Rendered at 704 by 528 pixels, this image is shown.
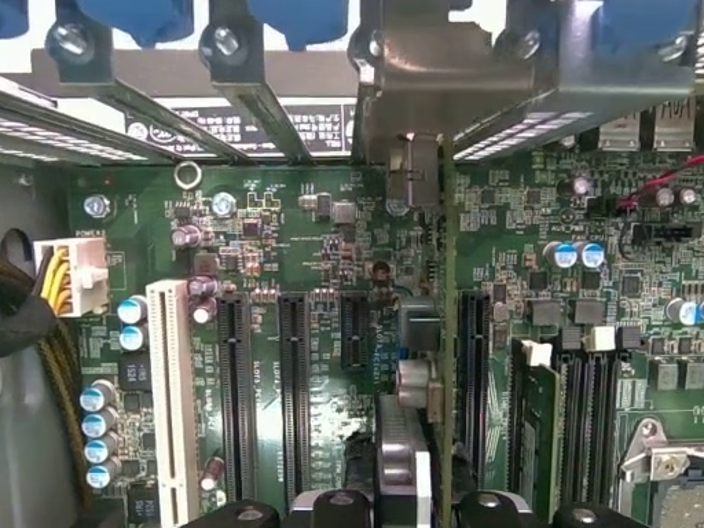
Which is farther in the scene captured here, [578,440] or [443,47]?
[578,440]

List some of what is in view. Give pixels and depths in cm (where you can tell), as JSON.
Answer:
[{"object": "green motherboard", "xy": [307, 227], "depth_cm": 18.5}, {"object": "thin dark graphics card", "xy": [442, 366]}]

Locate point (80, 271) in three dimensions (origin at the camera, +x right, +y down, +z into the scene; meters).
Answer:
(-0.082, 0.002, 0.165)

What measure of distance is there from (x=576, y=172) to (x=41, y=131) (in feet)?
0.515

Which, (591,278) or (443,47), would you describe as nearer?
(443,47)

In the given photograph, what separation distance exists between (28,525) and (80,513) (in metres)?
0.019

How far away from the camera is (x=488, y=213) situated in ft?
0.607

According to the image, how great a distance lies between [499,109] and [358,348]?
110 millimetres

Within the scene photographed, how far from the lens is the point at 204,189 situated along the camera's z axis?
0.183 meters

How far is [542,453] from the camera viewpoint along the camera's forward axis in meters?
0.166

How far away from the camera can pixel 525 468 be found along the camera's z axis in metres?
0.180

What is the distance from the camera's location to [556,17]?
7.3 cm

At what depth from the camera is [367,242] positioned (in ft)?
0.608

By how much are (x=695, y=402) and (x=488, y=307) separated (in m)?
0.089

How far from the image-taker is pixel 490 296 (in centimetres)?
17.9

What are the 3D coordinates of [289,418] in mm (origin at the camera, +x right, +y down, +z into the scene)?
(-22, 54, 189)

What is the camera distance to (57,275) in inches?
6.22
